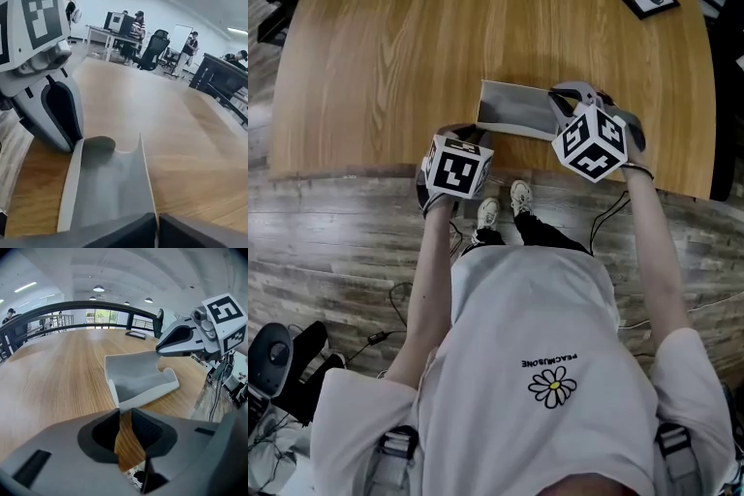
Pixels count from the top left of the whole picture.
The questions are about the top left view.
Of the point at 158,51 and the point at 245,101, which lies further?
the point at 158,51

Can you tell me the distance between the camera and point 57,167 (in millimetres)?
172

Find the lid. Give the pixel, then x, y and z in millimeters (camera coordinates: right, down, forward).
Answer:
(114, 186), at (-15, 78, 158)

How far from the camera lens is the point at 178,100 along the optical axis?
1.616ft

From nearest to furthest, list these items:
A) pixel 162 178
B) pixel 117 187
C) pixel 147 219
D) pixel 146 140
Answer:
pixel 147 219 < pixel 117 187 < pixel 162 178 < pixel 146 140

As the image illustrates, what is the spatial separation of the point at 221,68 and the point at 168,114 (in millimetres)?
917

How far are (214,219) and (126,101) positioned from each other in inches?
13.28

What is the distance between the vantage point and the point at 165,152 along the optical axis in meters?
0.238

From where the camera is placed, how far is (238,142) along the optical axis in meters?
0.363

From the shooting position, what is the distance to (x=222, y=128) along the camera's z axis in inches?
16.24

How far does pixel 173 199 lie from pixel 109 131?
0.534 ft

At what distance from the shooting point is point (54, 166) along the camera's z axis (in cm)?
17.2

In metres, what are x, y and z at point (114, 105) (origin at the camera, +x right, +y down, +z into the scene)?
(-0.024, -0.045, 0.334)

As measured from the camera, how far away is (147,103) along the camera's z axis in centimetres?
38.9

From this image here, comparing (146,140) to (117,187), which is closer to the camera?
(117,187)

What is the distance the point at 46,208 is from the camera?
127mm

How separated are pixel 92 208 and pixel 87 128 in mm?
144

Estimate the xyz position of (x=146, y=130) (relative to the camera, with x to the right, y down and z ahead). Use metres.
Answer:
(0.047, 0.013, 0.283)
